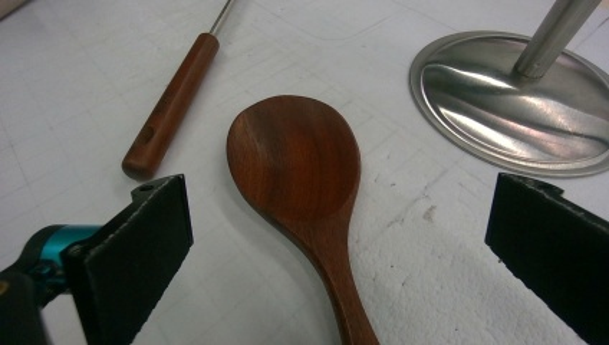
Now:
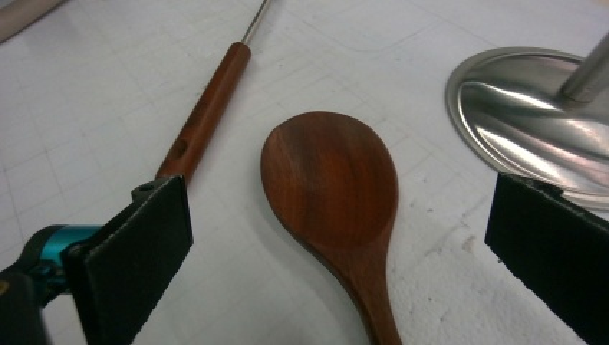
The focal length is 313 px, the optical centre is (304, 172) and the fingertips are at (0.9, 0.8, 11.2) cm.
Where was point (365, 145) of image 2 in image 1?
[330, 127]
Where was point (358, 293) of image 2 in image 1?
[320, 262]
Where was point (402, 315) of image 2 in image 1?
[365, 282]
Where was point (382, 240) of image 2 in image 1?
[344, 213]
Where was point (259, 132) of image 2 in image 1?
[226, 118]
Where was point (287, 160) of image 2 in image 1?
[254, 142]
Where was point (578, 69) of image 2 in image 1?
[527, 47]
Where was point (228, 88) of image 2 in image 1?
[196, 77]
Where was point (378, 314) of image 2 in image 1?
[339, 279]
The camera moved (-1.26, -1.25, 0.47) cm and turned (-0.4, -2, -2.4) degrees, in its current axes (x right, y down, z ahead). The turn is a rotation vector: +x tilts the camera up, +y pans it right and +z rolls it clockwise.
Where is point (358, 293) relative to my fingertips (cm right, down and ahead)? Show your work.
In image 1: (320, 262)
Lens distortion: small
Without the rotation = (320, 262) rotated by (0.4, 2, 2.4) degrees = (327, 261)
Disparity in y = 261 - 293 = -32 px
Pixels from centre = 261 - 172 = 89 px
Depth = (focal length * move down - pixels from centre * move ahead) / disparity = (313 * (-1.25) - 89 * 0.47) / (-32) = (-391.25 - 41.83) / (-32) = -433.08 / (-32) = 13.5 cm
Right of the camera = (x - centre x) * depth / focal length = (358 - 304) * 13.5 / 313 = 2.3 cm
Down from the camera = (y - centre y) * depth / focal length = (293 - 172) * 13.5 / 313 = 5.2 cm
Offset = (right, down, depth) - fingertips = (2.3, 5.2, 13.5) - (0.9, 0.8, 11.2) = (1.4, 4.4, 2.3) cm
If I closed now, would that point be between the fingertips? no
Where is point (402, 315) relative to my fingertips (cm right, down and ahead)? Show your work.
In image 1: (365, 282)
Lens distortion: small
Without the rotation = (365, 282) rotated by (0.4, 2, 2.4) degrees = (372, 283)
Disparity in y = 283 - 315 = -32 px
Pixels from centre = 283 - 172 = 111 px
Depth = (focal length * move down - pixels from centre * move ahead) / disparity = (313 * (-1.25) - 111 * 0.47) / (-32) = (-391.25 - 52.17) / (-32) = -443.42 / (-32) = 13.9 cm
Right of the camera = (x - centre x) * depth / focal length = (402 - 304) * 13.9 / 313 = 4.4 cm
Down from the camera = (y - centre y) * depth / focal length = (315 - 172) * 13.9 / 313 = 6.4 cm
Offset = (right, down, depth) - fingertips = (4.4, 6.4, 13.9) - (0.9, 0.8, 11.2) = (3.5, 5.6, 2.7) cm
If I closed now, would that point be between the fingertips? no
